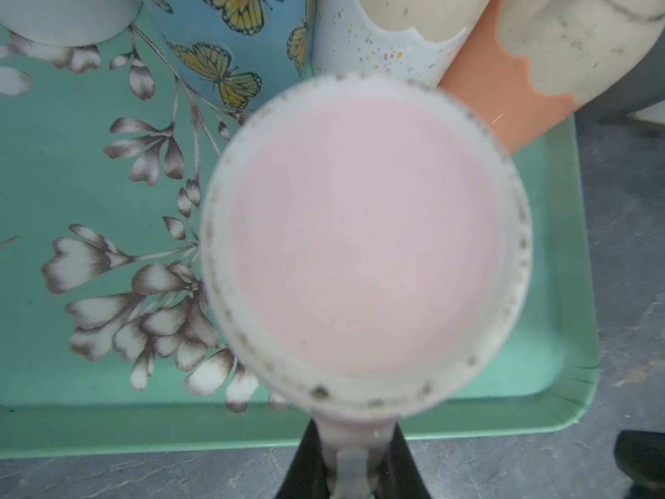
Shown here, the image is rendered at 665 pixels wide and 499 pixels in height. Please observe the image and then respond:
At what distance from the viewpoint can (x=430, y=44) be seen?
0.436ft

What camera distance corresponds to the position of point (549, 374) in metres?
0.181

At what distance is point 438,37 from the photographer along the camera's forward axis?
0.131m

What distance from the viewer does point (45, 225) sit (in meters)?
0.152

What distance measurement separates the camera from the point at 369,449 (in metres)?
0.065

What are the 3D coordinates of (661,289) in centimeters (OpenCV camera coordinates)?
(27.6, 3.2, 21.3)

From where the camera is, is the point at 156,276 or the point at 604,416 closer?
the point at 156,276

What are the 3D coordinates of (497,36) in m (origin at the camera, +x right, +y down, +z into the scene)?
(0.087, -0.105, 0.141)

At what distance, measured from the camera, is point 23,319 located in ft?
0.473

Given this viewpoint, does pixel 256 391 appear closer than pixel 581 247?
Yes

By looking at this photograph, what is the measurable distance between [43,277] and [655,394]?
404 millimetres

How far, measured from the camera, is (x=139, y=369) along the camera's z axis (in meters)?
0.147

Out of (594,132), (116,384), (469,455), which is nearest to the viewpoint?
(116,384)

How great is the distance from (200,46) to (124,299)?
0.398 ft

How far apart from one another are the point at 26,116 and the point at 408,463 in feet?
0.757

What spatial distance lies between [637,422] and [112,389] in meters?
0.342

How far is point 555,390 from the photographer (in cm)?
17.7
